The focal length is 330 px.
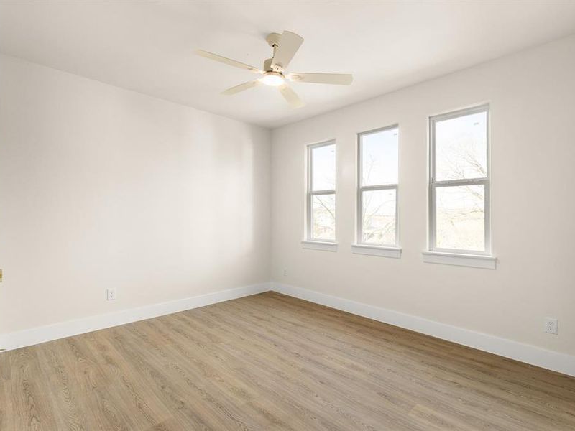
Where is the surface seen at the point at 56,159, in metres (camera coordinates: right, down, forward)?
(-2.37, -0.57, 3.39)

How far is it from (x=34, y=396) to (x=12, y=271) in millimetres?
1367

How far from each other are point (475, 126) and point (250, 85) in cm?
227

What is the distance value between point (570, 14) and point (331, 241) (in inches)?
130

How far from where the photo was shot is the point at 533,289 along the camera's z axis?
110 inches

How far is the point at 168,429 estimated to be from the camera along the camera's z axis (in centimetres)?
199

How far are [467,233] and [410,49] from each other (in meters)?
1.86

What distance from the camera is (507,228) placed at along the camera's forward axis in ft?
9.68

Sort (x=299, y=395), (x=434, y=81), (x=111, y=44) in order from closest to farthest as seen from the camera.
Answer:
(x=299, y=395) < (x=111, y=44) < (x=434, y=81)

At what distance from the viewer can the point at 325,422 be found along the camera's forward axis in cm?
204

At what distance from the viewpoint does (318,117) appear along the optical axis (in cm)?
476

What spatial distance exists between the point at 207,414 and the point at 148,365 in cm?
94

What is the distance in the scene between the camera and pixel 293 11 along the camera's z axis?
239cm

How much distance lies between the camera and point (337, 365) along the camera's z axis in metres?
2.78

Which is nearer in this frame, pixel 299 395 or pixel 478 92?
pixel 299 395

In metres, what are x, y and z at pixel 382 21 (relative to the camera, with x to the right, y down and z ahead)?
(0.73, -1.49, 2.49)

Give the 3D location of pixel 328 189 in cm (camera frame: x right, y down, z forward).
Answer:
(60, -39, 479)

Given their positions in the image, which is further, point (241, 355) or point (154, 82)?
point (154, 82)

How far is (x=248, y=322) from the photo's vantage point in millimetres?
3881

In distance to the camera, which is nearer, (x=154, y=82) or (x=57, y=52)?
(x=57, y=52)

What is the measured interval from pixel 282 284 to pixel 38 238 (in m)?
3.26

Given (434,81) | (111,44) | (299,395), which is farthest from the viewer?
(434,81)

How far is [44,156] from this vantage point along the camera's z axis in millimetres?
3324
